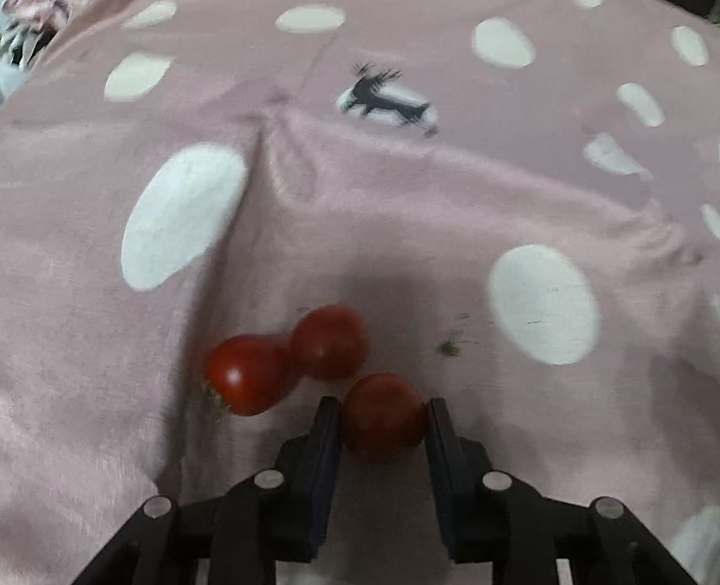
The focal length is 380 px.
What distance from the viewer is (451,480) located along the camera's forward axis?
7.7cm

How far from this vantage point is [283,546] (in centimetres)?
6.4

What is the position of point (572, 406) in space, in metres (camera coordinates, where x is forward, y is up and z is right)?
(0.144, -0.050, 0.095)

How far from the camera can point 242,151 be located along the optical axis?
0.486ft

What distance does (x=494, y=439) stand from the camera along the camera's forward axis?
0.133 metres

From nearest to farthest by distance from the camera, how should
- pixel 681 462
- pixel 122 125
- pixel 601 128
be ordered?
pixel 681 462
pixel 122 125
pixel 601 128

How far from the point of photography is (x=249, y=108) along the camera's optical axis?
16.9cm

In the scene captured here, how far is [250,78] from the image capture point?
0.198m

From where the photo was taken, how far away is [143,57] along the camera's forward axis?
219 millimetres

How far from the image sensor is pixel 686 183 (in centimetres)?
28.5

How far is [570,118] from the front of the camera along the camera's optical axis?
0.275 metres

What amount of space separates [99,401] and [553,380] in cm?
18.6

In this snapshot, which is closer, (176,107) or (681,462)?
(681,462)

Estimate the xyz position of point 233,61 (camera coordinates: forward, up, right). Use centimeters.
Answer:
(23.9, 17.9, -10.1)

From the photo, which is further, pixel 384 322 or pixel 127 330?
pixel 384 322

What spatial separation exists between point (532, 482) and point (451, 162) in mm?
149

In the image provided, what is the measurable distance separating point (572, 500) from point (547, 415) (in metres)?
0.040

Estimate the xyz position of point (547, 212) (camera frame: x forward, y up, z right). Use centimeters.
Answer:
(18.4, 4.5, 10.2)

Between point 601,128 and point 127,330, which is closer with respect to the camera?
point 127,330

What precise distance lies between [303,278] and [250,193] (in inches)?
1.69

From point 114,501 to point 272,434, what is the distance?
6.0cm

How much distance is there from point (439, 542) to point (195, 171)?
176mm

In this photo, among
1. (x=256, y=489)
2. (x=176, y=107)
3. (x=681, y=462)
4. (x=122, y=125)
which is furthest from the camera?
(x=176, y=107)
